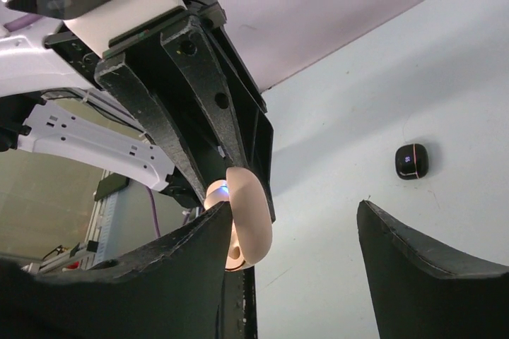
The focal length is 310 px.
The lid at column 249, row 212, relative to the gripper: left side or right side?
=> left
